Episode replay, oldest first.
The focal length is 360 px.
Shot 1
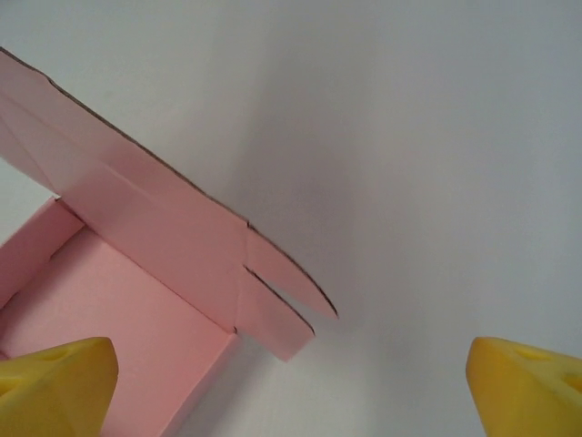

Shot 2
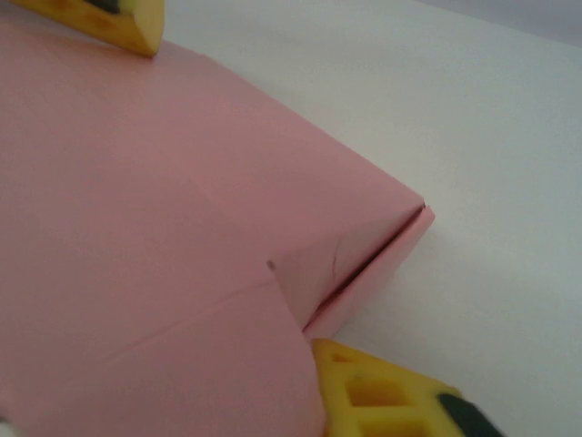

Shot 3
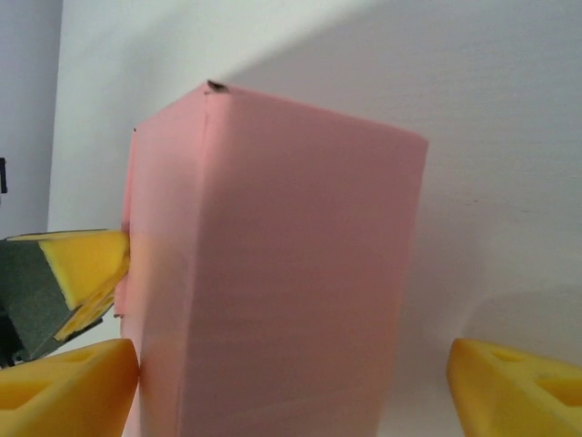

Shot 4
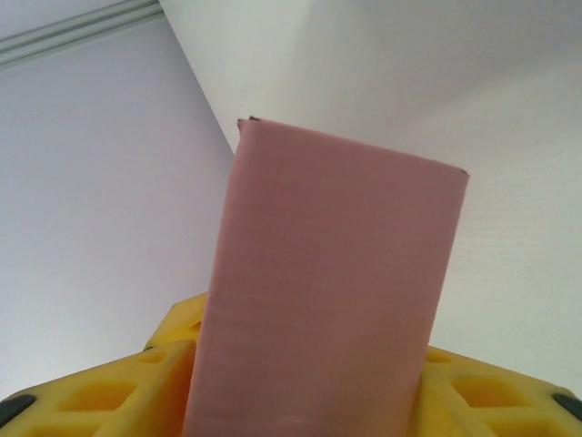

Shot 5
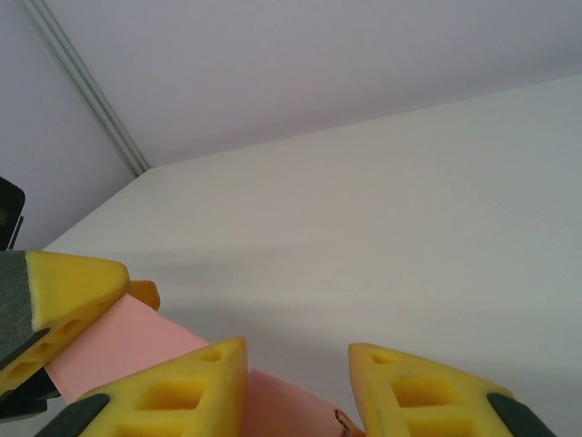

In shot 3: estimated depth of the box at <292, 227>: 62 mm.
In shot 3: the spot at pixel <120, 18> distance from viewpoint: 319 mm.
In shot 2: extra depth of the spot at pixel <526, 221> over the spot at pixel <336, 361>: 116 mm.
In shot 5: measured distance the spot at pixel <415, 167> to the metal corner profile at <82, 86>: 703 mm.
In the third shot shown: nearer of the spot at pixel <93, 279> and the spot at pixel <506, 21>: The spot at pixel <506, 21>.
